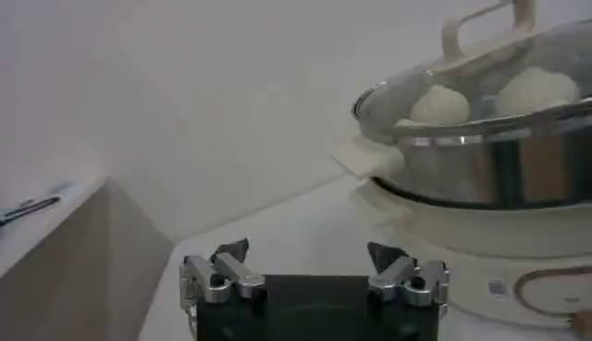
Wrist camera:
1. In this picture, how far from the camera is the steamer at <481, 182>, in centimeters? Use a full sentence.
The distance between the lens and the steamer at <481, 182> is 22 cm.
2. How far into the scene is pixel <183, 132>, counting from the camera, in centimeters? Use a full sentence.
Seen from the camera, pixel <183, 132> lies at a depth of 65 cm.
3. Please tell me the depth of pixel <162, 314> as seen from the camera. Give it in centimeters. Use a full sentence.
From the lens, pixel <162, 314> is about 51 cm away.
